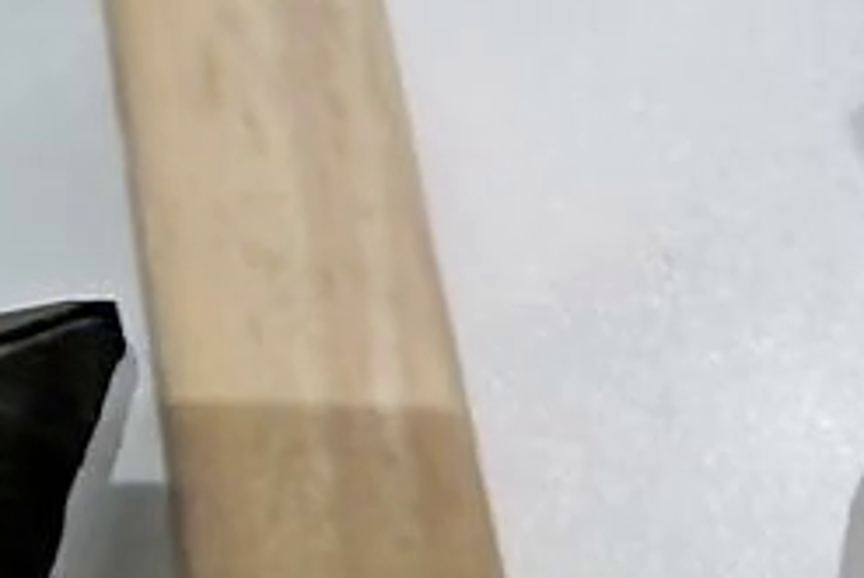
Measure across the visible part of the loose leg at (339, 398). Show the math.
Real size: about 2.1 cm
Opposite edges: (165, 423), (459, 382)
Size in pixels = sqrt((459 - 165)^2 + (423 - 382)^2) = 297 px
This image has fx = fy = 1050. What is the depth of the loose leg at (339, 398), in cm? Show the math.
Distance = focal length * real size / size in pixels = 1050 * 2.1 / 297 = 7.4 cm
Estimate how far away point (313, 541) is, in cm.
7.1
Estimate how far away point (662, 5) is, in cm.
11.5
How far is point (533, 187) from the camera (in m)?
0.11
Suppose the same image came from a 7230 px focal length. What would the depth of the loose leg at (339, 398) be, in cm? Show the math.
Distance = focal length * real size / size in pixels = 7230 * 2.1 / 297 = 51.1 cm
